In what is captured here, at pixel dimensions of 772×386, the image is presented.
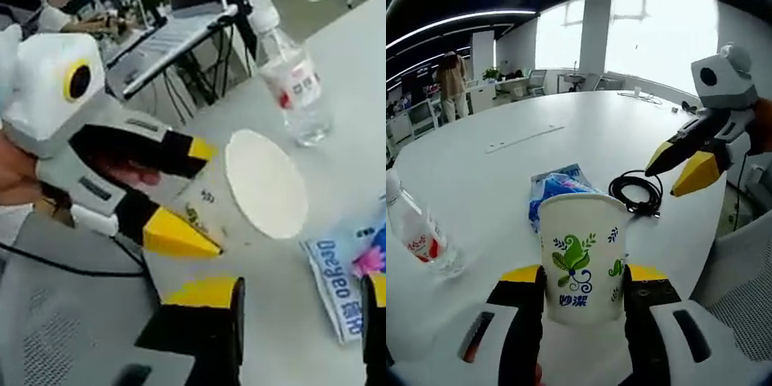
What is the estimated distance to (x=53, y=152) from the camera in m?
0.196

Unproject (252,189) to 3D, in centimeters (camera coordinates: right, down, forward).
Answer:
(3.3, -0.2, 17.6)

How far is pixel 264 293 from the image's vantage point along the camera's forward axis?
0.281 m

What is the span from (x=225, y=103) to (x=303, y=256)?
1.279ft

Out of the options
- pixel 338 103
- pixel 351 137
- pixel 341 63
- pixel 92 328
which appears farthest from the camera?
pixel 341 63

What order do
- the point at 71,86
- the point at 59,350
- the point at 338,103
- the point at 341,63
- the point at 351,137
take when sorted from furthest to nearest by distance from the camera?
the point at 341,63, the point at 338,103, the point at 351,137, the point at 59,350, the point at 71,86

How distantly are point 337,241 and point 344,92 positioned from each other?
0.852 ft

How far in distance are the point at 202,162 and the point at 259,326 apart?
5.88 inches

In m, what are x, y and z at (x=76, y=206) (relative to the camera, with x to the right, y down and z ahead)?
(-0.074, 0.011, 0.192)

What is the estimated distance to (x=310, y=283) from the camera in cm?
25.8

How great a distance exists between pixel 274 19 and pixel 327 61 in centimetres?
26.8

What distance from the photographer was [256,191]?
177mm

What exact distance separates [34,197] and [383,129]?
0.369 m

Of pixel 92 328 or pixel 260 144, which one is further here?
pixel 92 328

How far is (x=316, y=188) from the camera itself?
0.324m

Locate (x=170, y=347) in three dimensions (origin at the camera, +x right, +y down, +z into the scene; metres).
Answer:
(-0.008, 0.037, 0.071)

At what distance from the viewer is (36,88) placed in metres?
0.167

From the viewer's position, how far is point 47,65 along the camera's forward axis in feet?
0.544

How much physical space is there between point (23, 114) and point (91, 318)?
0.708 feet

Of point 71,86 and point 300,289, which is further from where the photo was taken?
point 300,289

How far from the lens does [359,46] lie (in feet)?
1.537

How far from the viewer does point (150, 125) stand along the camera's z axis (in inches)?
9.62

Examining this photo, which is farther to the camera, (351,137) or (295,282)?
(351,137)
